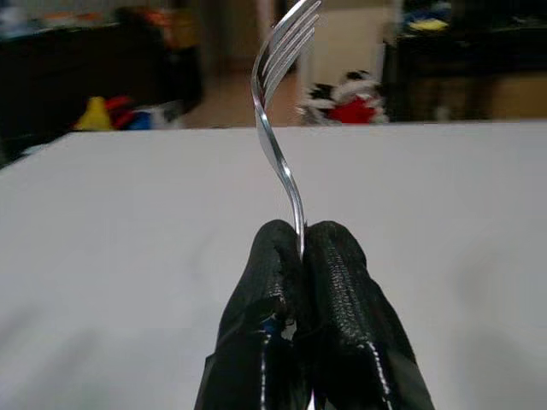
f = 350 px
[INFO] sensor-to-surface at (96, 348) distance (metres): 0.246
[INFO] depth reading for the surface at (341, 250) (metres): 0.079
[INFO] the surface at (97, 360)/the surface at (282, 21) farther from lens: surface at (97, 360)
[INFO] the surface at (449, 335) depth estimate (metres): 0.229
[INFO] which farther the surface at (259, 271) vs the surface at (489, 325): surface at (489, 325)
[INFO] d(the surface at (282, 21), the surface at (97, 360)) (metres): 0.246
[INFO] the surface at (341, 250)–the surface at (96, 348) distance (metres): 0.239
